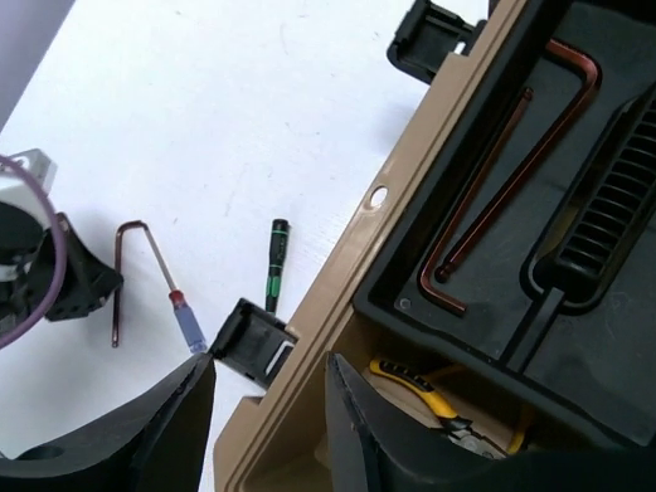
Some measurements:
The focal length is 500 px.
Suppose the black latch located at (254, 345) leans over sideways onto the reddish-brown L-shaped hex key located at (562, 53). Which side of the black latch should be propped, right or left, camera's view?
right

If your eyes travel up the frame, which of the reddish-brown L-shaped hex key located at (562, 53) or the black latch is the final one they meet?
the reddish-brown L-shaped hex key

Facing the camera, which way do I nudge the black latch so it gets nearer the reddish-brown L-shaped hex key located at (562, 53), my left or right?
left

